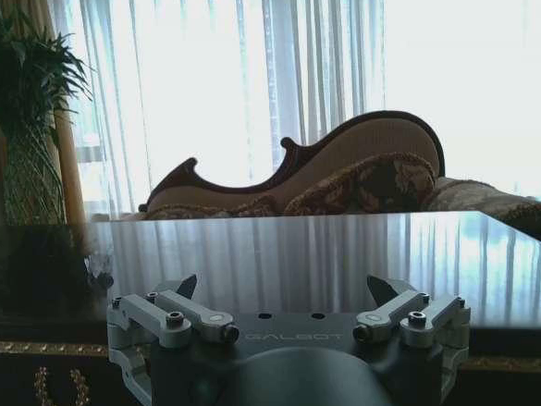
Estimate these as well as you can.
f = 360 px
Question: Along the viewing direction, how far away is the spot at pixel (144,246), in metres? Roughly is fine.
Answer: Estimated at 0.58 m.

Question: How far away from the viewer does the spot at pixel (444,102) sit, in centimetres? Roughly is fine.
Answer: Somewhere near 238 cm.

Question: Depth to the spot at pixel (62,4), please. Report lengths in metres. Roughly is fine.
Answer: Looks like 2.58 m.

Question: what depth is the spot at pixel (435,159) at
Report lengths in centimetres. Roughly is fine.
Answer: It's 182 cm away.

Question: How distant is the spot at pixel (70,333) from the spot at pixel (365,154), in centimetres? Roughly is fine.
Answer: About 166 cm apart.

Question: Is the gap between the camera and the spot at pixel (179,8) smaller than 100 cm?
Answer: no

